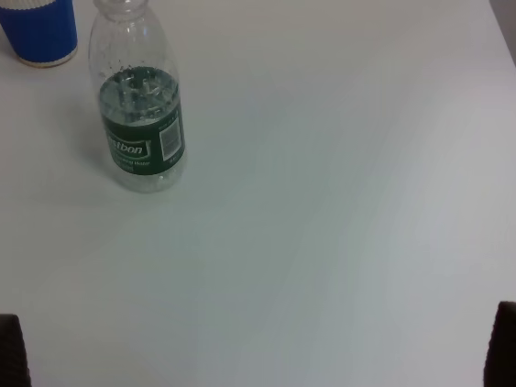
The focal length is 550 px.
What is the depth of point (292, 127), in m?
0.50
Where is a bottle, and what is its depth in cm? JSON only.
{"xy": [141, 120], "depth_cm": 38.0}
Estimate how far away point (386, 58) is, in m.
0.56
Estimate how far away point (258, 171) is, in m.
0.47
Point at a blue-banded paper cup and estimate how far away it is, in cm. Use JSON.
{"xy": [37, 31], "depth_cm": 50.0}
